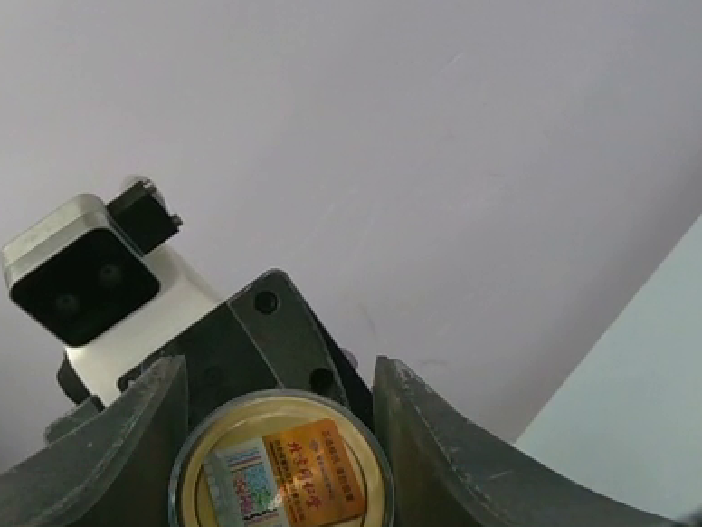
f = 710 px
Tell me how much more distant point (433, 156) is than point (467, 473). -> Point (433, 156) is 74.9 centimetres farther back.
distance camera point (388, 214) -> About 82.9 centimetres from the camera.
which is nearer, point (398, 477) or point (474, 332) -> It looks like point (398, 477) is nearer.
